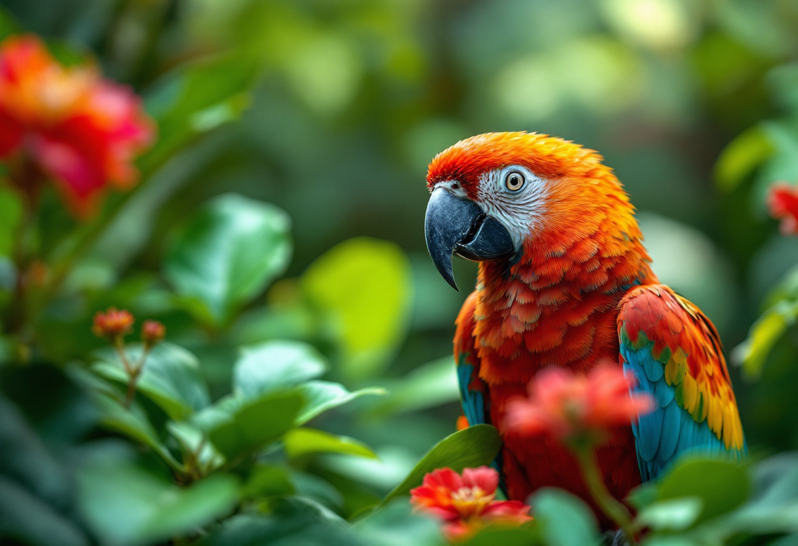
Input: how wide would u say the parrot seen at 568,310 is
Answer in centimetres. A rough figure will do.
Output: To fit around the parrot seen at 568,310, the fingers should spread 13 centimetres.
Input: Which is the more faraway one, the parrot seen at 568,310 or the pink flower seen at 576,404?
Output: Of the parrot seen at 568,310 and the pink flower seen at 576,404, the more distant from the viewpoint is the parrot.
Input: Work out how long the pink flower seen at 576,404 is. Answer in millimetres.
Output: The span of the pink flower seen at 576,404 along its longest direction is 54 millimetres.
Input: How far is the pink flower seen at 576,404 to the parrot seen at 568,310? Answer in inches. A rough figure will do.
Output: Measured in 3D, the distance from the pink flower seen at 576,404 to the parrot seen at 568,310 is 8 inches.
